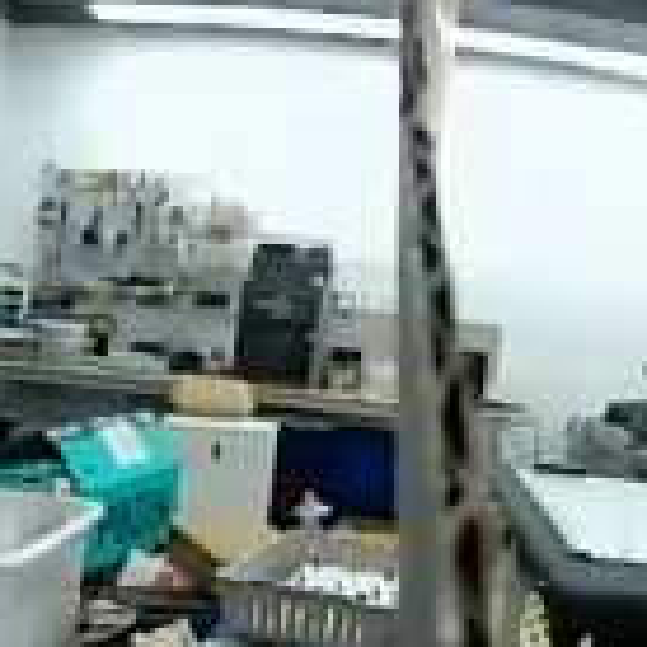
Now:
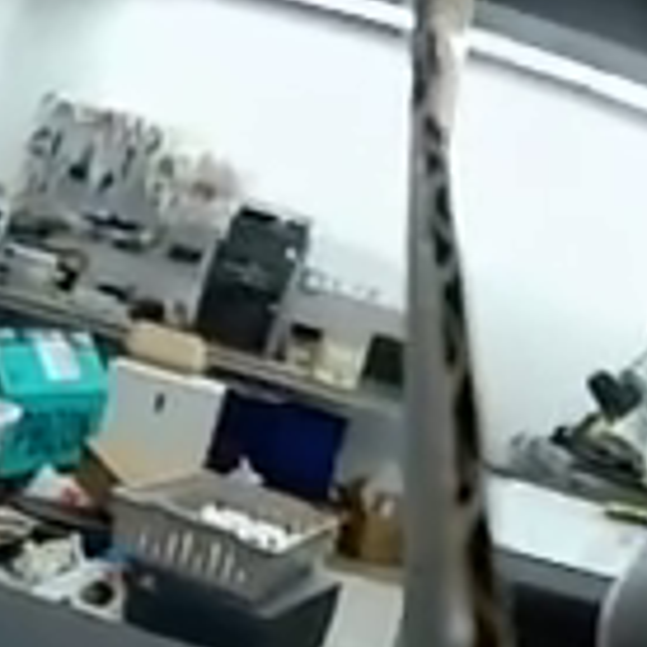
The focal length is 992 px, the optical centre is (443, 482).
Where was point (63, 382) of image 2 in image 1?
[135, 466]
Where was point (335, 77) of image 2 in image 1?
[327, 97]
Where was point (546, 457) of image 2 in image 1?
[604, 438]
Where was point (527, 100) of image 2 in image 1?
[524, 87]
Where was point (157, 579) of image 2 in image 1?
out of view
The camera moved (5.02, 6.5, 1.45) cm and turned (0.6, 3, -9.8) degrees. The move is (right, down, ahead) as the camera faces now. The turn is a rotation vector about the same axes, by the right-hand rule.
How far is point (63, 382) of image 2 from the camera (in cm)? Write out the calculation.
Same point in image 1: (135, 466)
Lens distortion: too large to triangulate
Depth by eye ≈ 162.1 cm
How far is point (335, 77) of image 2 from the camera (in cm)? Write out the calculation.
Same point in image 1: (327, 97)
Lens distortion: too large to triangulate
Depth by eye ≈ 481.6 cm
